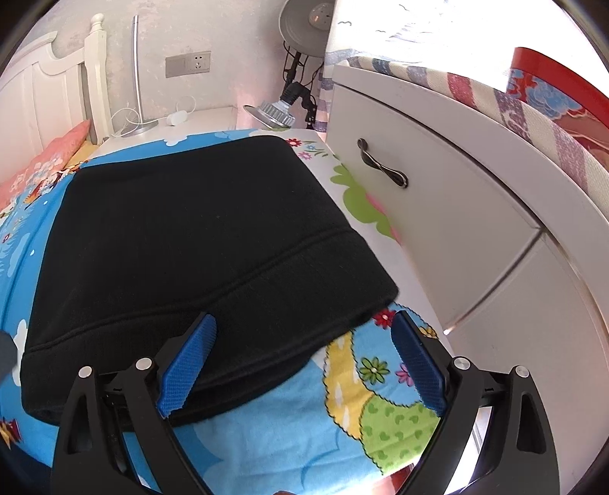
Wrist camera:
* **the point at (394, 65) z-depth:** 241 mm
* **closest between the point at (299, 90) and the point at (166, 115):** The point at (299, 90)
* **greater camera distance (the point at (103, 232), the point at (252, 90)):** The point at (252, 90)
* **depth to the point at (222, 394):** 117 mm
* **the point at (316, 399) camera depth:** 144 mm
